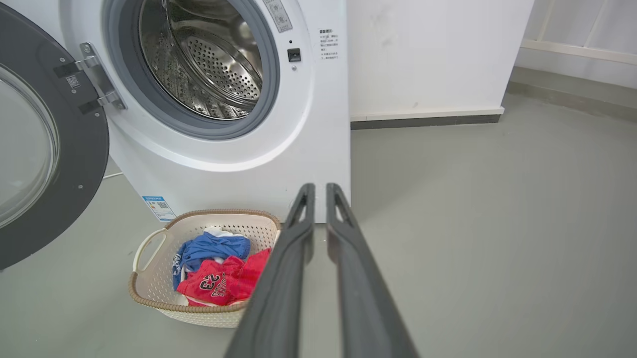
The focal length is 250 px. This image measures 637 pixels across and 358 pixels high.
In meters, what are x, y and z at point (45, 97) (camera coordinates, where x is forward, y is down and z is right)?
(0.411, -0.136, -0.477)

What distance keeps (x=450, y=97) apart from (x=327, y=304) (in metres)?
0.960

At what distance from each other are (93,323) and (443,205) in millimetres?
997

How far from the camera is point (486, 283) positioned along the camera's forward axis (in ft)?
1.826

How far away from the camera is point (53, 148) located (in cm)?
43.6

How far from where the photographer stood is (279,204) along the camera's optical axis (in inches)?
26.56

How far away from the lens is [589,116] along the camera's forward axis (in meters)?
1.042

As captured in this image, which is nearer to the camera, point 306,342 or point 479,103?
point 306,342

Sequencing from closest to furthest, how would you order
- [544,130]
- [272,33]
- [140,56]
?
[272,33]
[140,56]
[544,130]

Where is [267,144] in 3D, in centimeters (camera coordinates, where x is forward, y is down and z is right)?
(57.0, -7.1, -11.4)

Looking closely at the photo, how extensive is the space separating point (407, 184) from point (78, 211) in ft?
2.906

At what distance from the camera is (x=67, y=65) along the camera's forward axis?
1.440 ft

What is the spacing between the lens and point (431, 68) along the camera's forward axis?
97.4cm

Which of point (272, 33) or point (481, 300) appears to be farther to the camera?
point (481, 300)

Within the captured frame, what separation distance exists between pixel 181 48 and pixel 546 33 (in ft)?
5.589

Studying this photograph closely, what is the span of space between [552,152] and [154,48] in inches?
54.92

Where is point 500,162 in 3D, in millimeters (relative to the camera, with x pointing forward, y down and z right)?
(875, -44, 666)

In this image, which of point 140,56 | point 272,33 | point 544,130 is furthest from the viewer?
point 544,130

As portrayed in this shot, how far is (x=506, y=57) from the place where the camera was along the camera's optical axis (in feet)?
3.075

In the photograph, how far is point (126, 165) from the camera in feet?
2.078

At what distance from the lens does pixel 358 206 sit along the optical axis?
79.4 centimetres

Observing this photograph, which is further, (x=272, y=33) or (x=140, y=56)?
(x=140, y=56)

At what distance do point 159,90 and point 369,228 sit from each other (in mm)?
652
